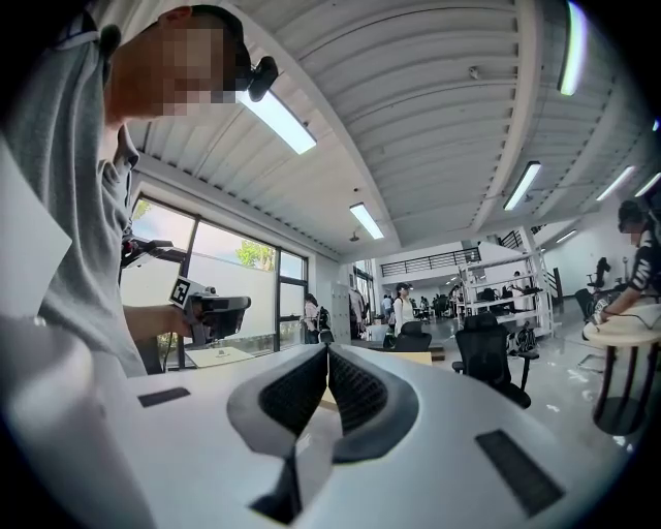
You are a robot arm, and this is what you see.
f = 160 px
Operator: Of the point at (242, 283) and the point at (226, 201), which has the smaller depth?
(a) the point at (242, 283) (b) the point at (226, 201)
Robot: b
Operator: what's the real distance the point at (211, 197) to the point at (226, 201)
(a) 0.11 meters (b) 0.24 meters
Robot: b
Operator: Give an estimate of the distance between the point at (305, 158) and the point at (242, 283).
(a) 1.21 meters (b) 2.19 meters
Robot: b
